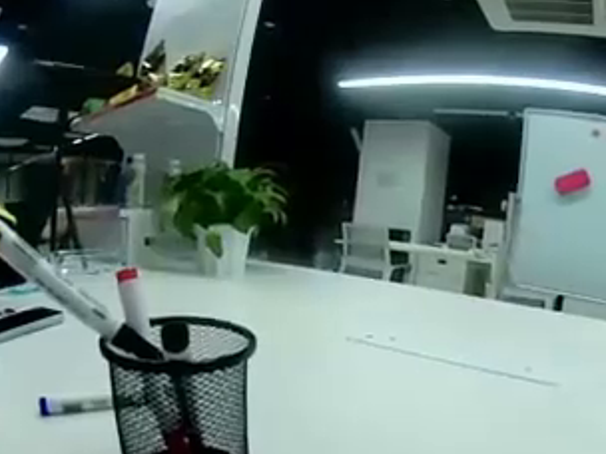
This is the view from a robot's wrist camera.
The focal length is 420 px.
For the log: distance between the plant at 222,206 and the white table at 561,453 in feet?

About 3.0 ft.

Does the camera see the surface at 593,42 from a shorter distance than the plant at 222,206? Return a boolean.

False

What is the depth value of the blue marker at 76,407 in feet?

About 1.0 ft.

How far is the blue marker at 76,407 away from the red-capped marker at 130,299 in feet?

About 0.5 ft.

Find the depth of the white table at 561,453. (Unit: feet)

About 0.8 ft.

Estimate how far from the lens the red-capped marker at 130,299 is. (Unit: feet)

About 0.7 ft.

